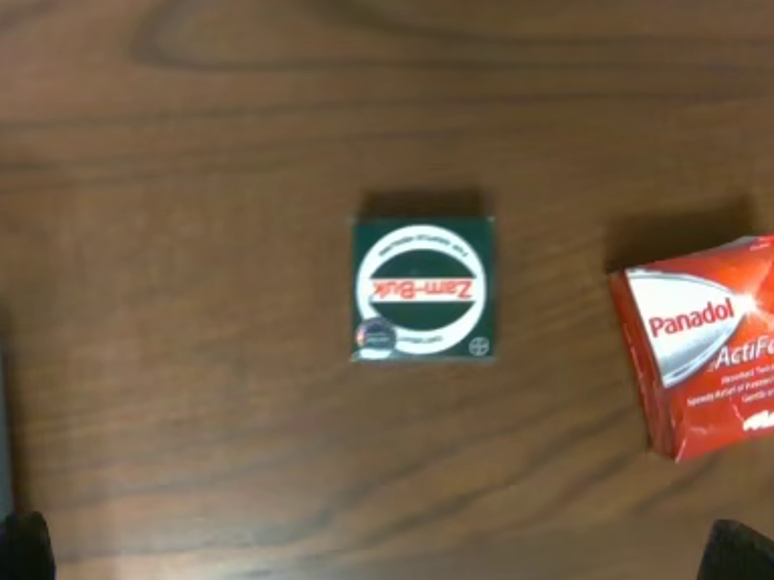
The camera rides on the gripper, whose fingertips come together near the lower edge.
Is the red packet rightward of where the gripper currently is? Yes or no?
yes
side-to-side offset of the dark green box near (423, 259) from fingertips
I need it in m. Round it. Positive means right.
0.02
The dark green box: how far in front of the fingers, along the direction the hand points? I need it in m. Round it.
0.20
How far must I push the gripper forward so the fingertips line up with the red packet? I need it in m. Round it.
0.19
